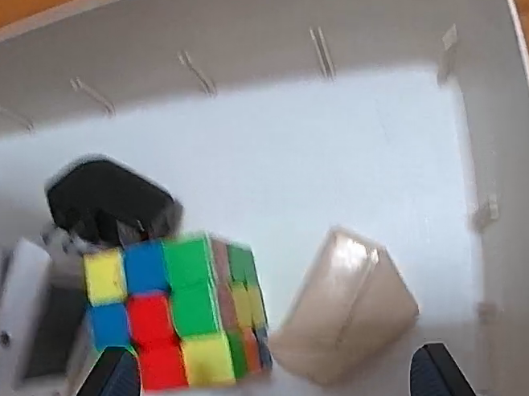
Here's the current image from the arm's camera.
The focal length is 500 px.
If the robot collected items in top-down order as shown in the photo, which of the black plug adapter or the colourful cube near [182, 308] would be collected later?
The colourful cube
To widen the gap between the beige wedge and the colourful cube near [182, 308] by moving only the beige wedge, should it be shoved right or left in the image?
Right
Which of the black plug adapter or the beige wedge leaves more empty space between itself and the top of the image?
The beige wedge
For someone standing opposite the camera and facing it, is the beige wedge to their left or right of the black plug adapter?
Left
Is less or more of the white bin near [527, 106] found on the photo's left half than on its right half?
Less
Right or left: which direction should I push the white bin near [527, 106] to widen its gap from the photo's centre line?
Right
